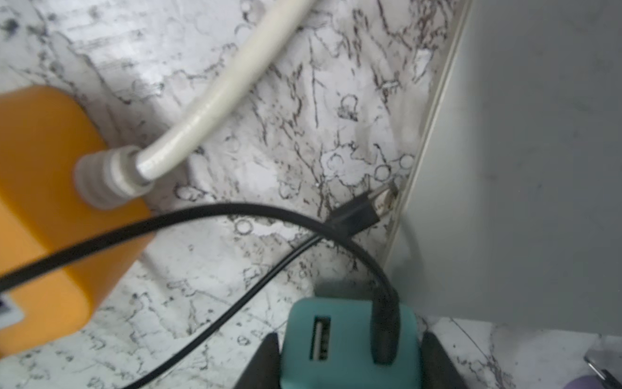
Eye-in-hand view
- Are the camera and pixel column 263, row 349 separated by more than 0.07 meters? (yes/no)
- yes
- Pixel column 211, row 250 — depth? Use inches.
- 4.3 inches.
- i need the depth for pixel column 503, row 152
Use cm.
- 8.2 centimeters.
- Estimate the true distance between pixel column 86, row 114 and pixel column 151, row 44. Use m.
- Roughly 0.025 meters.
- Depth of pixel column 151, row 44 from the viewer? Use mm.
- Approximately 82 millimeters.
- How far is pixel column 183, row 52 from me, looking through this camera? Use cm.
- About 8.3 centimeters.
